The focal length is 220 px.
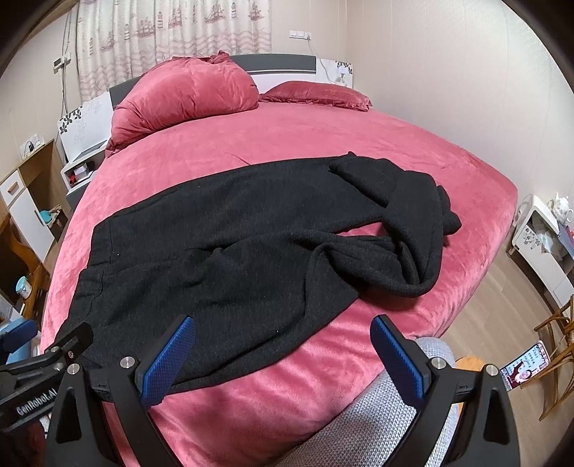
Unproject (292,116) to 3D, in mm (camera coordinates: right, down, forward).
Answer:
(36, -591, 858)

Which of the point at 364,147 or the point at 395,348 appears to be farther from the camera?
the point at 364,147

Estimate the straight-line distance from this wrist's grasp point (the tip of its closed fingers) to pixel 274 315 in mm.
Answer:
101

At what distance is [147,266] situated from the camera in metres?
0.25

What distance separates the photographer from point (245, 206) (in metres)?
0.34

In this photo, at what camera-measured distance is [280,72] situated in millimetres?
1547

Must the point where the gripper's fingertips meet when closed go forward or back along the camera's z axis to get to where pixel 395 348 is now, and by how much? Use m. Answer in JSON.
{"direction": "back", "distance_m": 0.051}

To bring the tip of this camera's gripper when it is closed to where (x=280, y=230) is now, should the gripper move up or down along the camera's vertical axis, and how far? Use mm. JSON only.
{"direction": "up", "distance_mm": 61}

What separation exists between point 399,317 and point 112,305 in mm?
359

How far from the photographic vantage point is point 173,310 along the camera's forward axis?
0.22 metres

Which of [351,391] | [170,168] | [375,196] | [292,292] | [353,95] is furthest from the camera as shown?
[353,95]

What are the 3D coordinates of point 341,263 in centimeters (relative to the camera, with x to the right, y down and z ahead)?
(6.6, 1.7, 24.7)

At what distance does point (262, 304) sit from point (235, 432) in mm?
140

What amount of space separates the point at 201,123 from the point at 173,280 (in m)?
0.91

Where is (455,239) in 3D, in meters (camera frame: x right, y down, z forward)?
(0.325, -0.019, 0.326)

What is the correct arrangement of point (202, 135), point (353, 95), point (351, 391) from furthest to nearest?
point (353, 95), point (202, 135), point (351, 391)

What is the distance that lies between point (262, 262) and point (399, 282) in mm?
158

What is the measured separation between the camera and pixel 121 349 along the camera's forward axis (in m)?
0.17

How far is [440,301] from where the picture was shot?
25.0 centimetres

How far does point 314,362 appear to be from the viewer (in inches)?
7.72

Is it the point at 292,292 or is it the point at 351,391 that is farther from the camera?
the point at 292,292

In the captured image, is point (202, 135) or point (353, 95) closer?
point (202, 135)

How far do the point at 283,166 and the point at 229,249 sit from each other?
9.50 inches

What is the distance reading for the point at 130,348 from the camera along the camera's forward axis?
17.8 centimetres

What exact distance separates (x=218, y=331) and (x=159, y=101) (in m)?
1.12

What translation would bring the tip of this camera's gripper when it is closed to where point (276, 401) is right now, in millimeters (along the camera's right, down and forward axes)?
(-9, 106, 40)

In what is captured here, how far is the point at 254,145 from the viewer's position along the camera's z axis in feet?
1.90
